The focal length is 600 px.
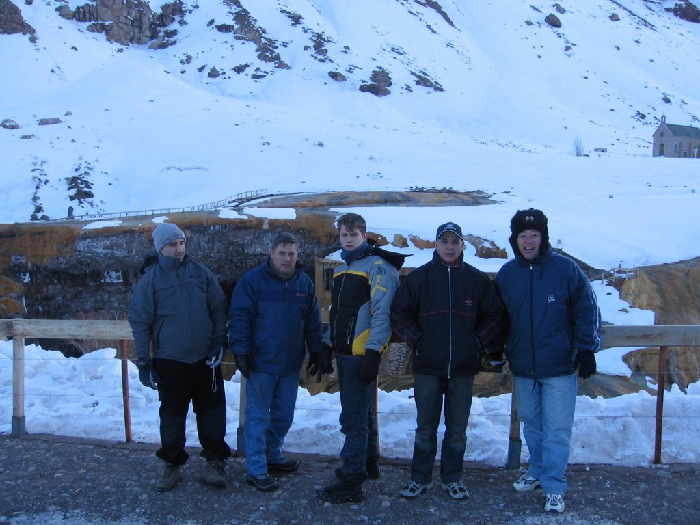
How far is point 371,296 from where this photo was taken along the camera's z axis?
12.3 feet

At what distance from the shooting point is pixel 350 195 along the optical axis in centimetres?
2197

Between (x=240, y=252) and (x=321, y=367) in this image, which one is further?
(x=240, y=252)

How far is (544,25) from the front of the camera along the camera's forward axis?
74688 millimetres

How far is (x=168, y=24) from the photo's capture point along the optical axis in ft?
206

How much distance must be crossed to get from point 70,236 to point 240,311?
44.5 ft

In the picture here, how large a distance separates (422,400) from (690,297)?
1262cm

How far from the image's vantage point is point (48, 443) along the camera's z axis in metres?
4.38

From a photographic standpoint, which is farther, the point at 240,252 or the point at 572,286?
the point at 240,252

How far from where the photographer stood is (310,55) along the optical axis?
5812cm

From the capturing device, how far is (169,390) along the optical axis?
3822 millimetres

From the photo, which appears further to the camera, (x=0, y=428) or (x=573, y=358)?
(x=0, y=428)

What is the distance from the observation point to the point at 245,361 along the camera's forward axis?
12.6 ft

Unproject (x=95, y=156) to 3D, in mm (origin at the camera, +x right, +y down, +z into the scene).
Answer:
(-13481, -5592, 31641)

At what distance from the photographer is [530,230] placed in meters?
3.68

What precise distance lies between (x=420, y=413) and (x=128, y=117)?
128ft

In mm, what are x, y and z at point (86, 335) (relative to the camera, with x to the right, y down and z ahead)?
(-2019, 563, 4578)

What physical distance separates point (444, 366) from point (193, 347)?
159 cm

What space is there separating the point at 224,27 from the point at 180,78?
11.4m

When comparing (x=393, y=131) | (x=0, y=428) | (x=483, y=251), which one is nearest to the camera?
(x=0, y=428)

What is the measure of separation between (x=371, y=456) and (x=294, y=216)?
1327 cm

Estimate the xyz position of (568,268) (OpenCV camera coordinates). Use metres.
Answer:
(1.33, 0.04, 3.64)

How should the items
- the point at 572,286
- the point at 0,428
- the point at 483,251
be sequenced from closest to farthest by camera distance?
the point at 572,286
the point at 0,428
the point at 483,251
